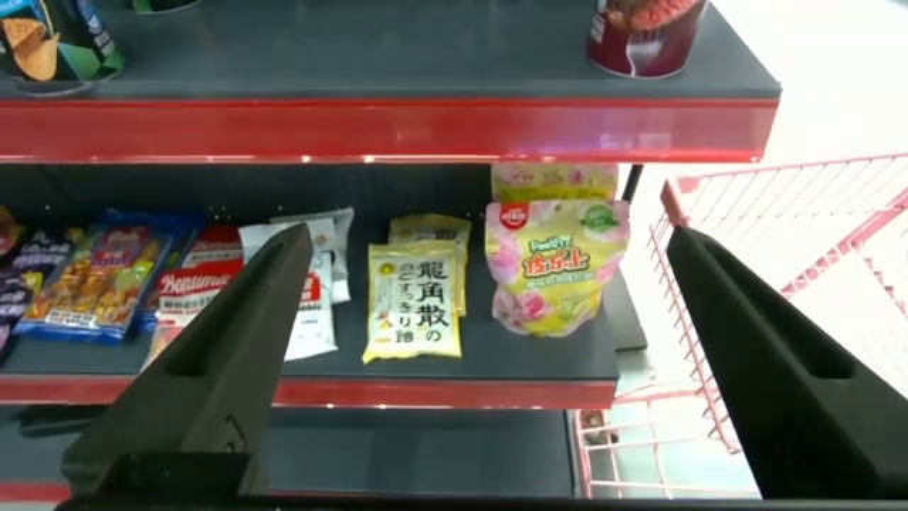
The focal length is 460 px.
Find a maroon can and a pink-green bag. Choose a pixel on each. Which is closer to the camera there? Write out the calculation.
Maroon can: at (646, 36), depth: about 28.5 cm
Pink-green bag: at (556, 263), depth: about 58.9 cm
Depths: 28.5 < 58.9
Closer: maroon can
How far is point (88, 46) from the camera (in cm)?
29.4
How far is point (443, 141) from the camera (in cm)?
30.4
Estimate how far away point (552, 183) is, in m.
0.646
